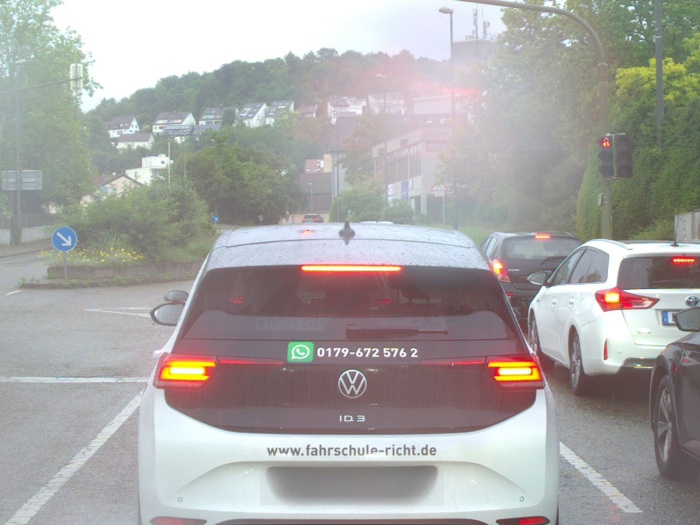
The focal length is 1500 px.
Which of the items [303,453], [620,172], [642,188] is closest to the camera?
[303,453]

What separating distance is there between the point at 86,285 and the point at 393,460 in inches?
1163

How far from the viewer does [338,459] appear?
573 centimetres

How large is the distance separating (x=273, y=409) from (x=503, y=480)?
923mm

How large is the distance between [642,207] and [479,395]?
2736 centimetres

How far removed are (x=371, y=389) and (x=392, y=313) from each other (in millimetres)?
302

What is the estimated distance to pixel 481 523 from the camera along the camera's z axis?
5784 mm

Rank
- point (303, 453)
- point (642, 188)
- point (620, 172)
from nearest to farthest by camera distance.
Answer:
point (303, 453)
point (620, 172)
point (642, 188)

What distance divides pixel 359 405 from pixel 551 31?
5369cm

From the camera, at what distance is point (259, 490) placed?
225 inches

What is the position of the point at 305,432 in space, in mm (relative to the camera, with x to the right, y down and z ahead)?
(-172, 645, 5743)

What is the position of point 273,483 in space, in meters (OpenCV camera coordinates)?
(-0.30, 0.84, 5.76)

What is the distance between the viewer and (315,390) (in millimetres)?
5782

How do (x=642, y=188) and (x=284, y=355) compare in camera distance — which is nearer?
(x=284, y=355)

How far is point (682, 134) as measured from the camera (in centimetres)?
3167

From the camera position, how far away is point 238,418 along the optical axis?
19.4 feet

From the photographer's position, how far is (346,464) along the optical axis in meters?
5.70

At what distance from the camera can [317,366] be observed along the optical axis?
5805 millimetres

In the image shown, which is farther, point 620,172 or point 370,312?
point 620,172

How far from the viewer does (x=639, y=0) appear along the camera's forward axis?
2155 inches

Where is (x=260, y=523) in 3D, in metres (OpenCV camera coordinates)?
(-0.34, 0.99, 5.72)

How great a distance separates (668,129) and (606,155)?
378cm
